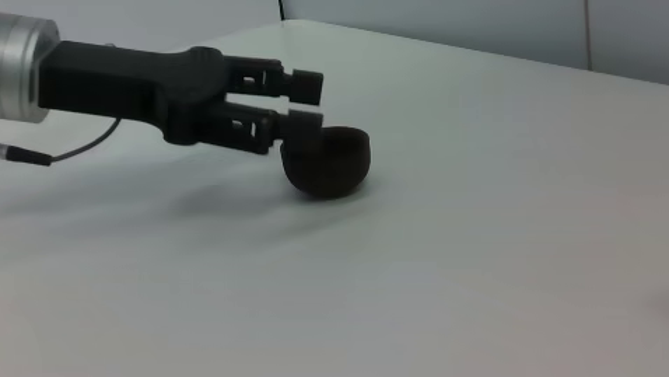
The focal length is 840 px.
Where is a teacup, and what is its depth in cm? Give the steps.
Pixel: (328, 161)
Endpoints: (283, 163), (370, 163)
Size in pixels = 370 − 283 = 87 px
True size ≈ 4.8 cm
Depth = focal length × true size ÷ size in pixels = 840 × 4.8 ÷ 87 = 46.3 cm
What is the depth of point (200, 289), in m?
0.399
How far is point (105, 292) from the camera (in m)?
0.409
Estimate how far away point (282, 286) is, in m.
0.391
